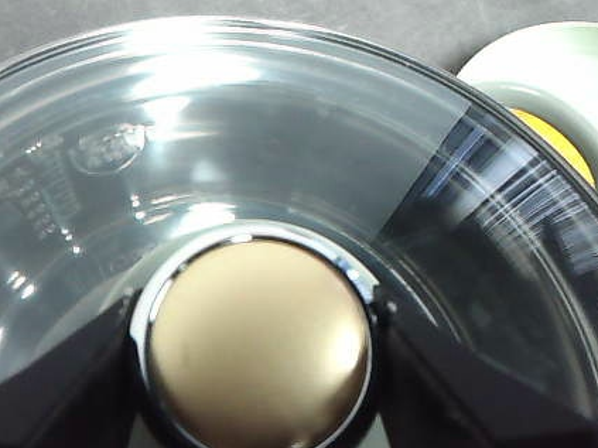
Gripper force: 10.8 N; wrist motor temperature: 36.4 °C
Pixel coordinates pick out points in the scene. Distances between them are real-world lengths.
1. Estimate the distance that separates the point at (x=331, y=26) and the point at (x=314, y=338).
31.8 cm
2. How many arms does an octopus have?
An octopus has eight arms.
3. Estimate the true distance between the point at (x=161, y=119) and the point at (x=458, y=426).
14.4 cm
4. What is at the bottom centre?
It is a round, gold-coloured knob with a shiny silver rim.
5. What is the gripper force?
The gripper force is 10.8 N.
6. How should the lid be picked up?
Grip it firmly by the knob in its middle and lift it gently straight up.
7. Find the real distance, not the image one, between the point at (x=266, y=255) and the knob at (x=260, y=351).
1.7 cm
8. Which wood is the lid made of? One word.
Glass
